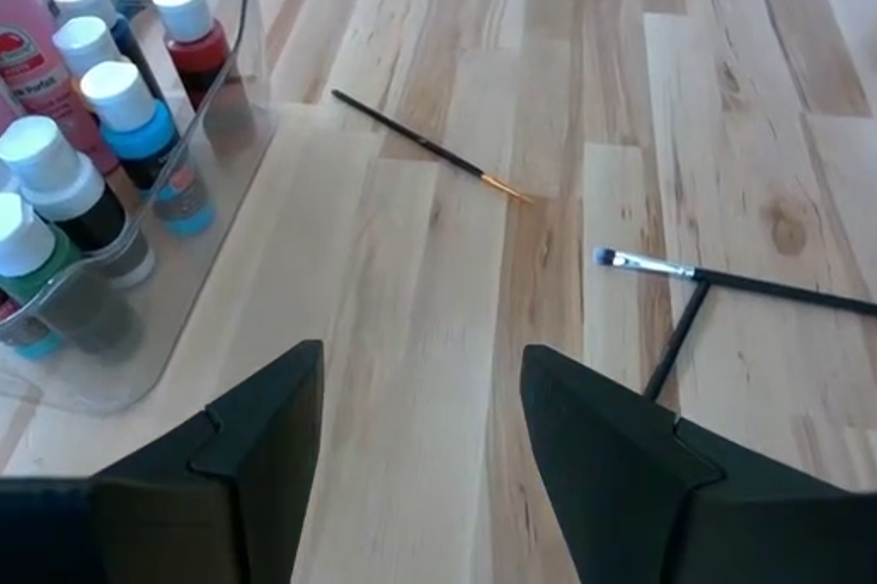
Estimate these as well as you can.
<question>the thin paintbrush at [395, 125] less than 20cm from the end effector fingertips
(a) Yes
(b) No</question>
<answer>(b)</answer>
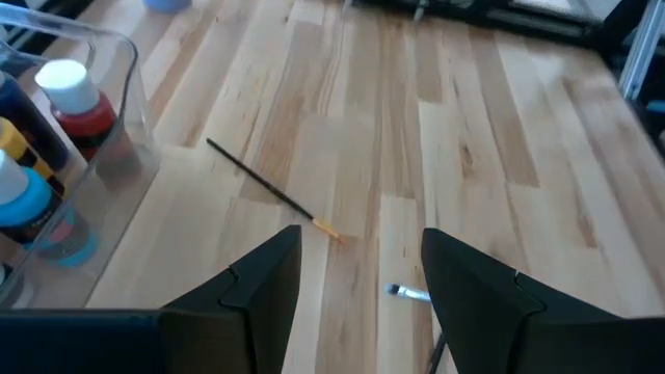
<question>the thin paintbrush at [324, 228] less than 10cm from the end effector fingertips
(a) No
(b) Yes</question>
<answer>(a)</answer>
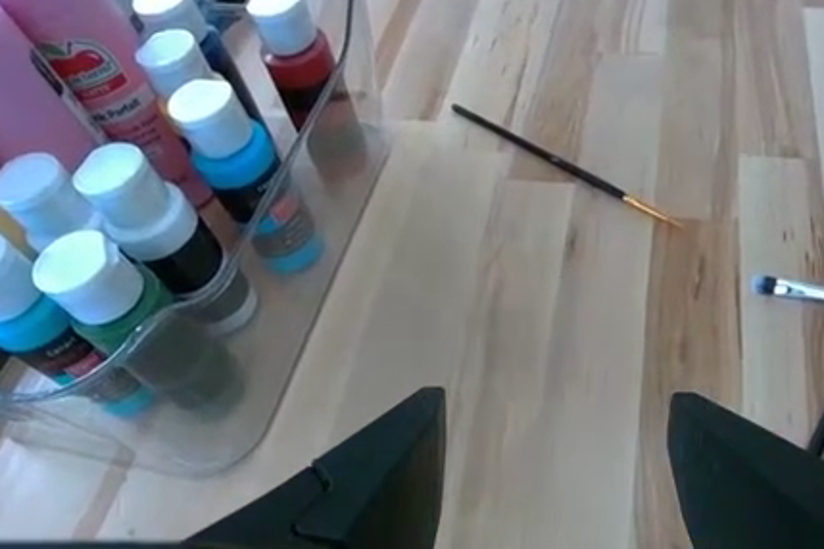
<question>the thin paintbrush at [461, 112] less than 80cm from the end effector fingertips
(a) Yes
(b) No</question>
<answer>(a)</answer>
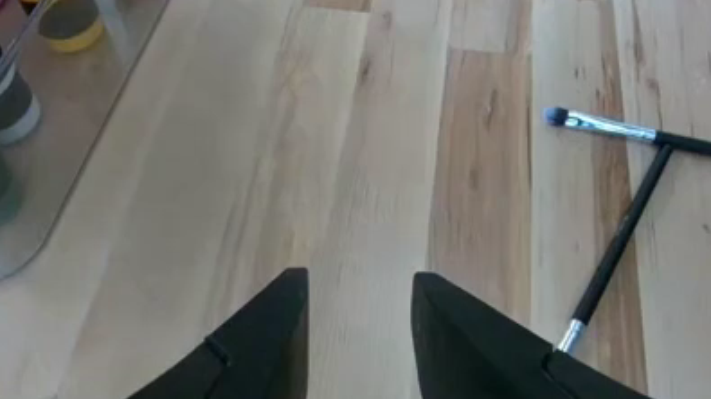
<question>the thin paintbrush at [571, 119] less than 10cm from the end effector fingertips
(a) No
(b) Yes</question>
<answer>(a)</answer>
